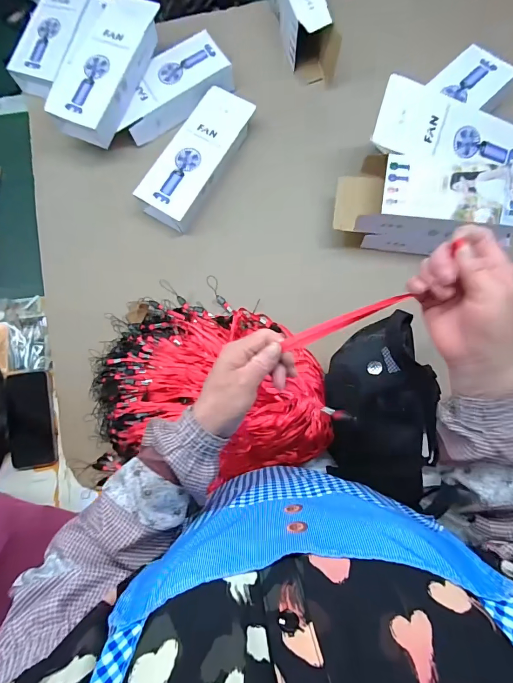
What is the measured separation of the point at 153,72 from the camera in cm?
68.4

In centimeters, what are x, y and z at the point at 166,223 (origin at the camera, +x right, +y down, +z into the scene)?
(-16.1, -20.8, 66.2)

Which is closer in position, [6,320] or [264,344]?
[264,344]

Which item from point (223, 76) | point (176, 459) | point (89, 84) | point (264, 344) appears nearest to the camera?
point (176, 459)

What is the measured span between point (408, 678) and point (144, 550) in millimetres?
246

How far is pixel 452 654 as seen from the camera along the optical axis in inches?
7.21

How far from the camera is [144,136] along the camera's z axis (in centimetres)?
70.3

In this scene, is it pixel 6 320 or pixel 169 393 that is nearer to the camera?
pixel 169 393

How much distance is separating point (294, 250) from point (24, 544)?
2.051ft

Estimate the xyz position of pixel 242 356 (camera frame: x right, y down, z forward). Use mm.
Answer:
(-14, 15, 359)

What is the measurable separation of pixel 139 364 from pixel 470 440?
0.46 meters

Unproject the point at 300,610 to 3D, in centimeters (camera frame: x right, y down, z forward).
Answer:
(2.6, 15.9, 21.3)

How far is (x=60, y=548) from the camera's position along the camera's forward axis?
0.33 metres

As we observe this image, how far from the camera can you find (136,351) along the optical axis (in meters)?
0.60

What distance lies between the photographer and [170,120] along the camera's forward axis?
701mm

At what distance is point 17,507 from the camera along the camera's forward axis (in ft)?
1.59

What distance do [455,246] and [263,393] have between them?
0.34 meters

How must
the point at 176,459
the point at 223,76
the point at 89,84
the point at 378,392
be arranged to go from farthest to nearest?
the point at 223,76
the point at 89,84
the point at 378,392
the point at 176,459

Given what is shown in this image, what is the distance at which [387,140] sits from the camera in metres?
0.57

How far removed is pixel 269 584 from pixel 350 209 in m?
0.54

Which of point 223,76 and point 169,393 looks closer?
point 169,393

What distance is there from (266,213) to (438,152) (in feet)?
0.95

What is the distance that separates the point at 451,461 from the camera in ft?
1.15
